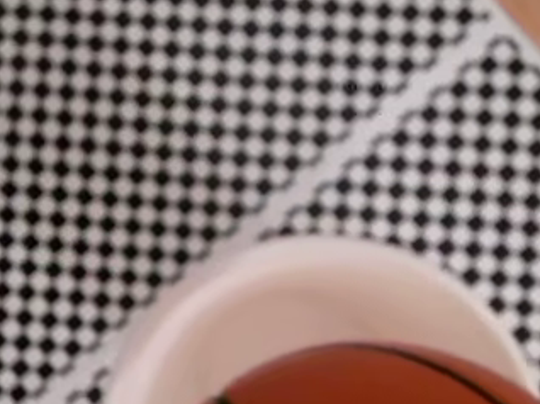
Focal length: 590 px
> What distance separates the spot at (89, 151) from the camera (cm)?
Approximately 20.7 centimeters.
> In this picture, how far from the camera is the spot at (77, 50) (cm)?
I'd say 20.9 centimeters.
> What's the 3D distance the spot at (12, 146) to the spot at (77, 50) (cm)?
Looks like 4.1 centimeters.
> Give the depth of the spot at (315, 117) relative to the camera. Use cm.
It's about 21.2 centimeters away.
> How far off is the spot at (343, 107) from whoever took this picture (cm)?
The depth is 21.2 centimeters.
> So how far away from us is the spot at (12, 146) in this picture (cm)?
The spot at (12, 146) sits about 20.5 centimeters away.
